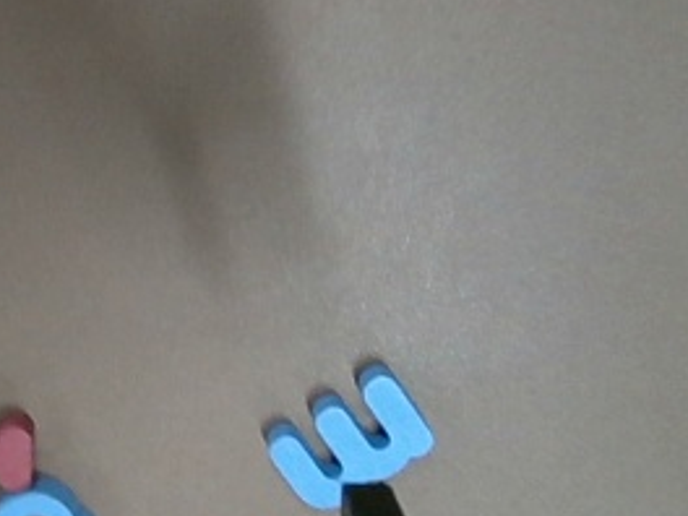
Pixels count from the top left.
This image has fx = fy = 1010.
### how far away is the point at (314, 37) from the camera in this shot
23.8cm, roughly.

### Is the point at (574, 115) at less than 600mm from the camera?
Yes.

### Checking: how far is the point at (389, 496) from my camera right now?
About 15.4cm from the camera.

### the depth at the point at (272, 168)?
24.4cm.

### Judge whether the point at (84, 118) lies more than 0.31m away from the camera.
No.

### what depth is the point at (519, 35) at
Somewhere near 24.5cm.

